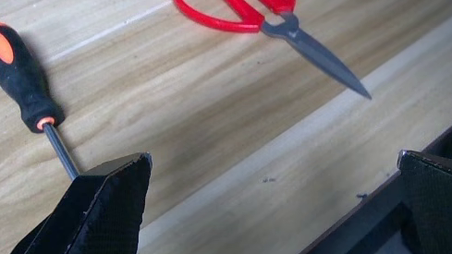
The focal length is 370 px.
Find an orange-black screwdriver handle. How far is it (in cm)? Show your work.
Pixel: (17, 70)
Edges: (2, 88), (38, 64)
Apparent size = sqrt((38 - 2)**2 + (88 - 64)**2) = 43 px
Physical size ~ 2.4 cm
Depth = focal length * physical size / apparent size = 370 * 2.4 / 43 = 20.7 cm
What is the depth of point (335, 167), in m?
0.203
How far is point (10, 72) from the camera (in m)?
0.211
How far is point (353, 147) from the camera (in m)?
0.209
